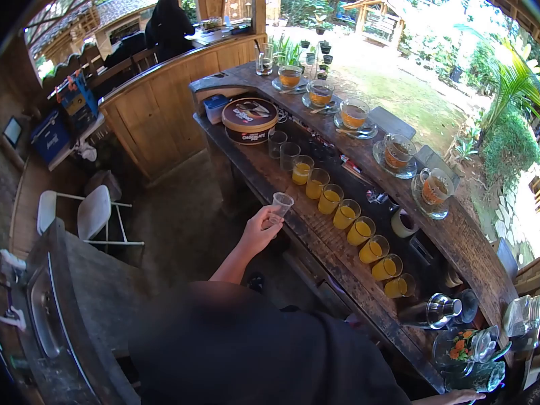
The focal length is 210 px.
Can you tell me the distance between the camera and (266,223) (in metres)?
0.488

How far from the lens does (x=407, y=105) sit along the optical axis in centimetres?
328.4

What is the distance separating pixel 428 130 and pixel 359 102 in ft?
11.767

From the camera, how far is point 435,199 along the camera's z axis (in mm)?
393

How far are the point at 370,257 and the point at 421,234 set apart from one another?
0.204 m

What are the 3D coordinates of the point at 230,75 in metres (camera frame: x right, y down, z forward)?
(-0.173, -0.538, 0.754)

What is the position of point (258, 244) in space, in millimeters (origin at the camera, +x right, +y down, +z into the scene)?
(-25, 90, 438)

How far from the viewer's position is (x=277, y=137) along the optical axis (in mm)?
764

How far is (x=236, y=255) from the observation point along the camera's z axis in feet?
1.399

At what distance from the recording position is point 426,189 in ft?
1.350

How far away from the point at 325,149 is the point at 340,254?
0.389 m

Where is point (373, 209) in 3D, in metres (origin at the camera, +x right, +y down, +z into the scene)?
(0.326, 0.020, 0.603)

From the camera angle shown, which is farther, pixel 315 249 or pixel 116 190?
pixel 116 190

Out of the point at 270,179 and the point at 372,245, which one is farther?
the point at 270,179

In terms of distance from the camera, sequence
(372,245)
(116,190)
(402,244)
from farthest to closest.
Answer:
(116,190)
(402,244)
(372,245)

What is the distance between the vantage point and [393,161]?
462mm

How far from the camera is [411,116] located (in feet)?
9.906

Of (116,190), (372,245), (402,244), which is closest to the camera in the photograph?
(372,245)

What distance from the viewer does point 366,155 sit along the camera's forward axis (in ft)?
1.683

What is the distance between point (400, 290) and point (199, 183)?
1693 mm

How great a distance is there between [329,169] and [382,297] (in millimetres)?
443

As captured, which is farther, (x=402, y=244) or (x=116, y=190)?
(x=116, y=190)

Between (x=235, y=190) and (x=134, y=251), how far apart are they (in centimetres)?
99.9
